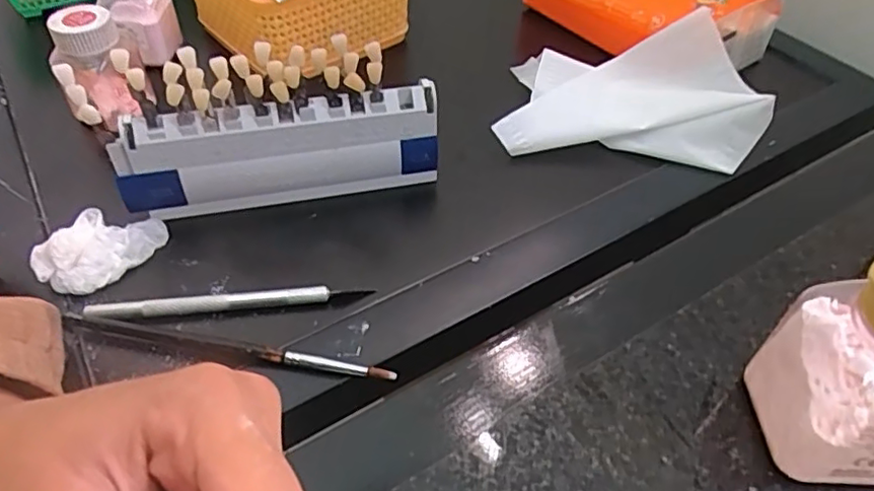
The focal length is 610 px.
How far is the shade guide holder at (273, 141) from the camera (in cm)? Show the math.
Edges: (114, 172), (436, 127)
Real span across the line of sight ≈ 18.8 cm
Span in the image = √((436 - 114)² + (172 - 127)²) = 325 px
Depth = focal length × real span / span in the image = 610 × 18.8 / 325 = 35.3 cm
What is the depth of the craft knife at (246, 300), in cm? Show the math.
Edges: (81, 313), (374, 291)
Real span across the line of sight ≈ 14.9 cm
Span in the image = √((374 - 81)² + (313 - 291)²) = 294 px
Depth = focal length × real span / span in the image = 610 × 14.9 / 294 = 30.9 cm
